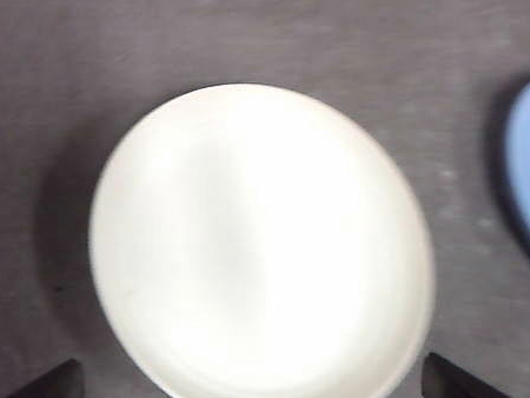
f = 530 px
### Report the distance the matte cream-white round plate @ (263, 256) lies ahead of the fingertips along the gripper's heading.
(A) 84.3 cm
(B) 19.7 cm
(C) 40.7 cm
(B)

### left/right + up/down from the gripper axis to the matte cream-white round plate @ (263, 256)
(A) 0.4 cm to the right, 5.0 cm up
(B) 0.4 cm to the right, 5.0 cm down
(B)

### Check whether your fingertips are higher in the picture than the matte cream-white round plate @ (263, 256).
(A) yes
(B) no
(B)

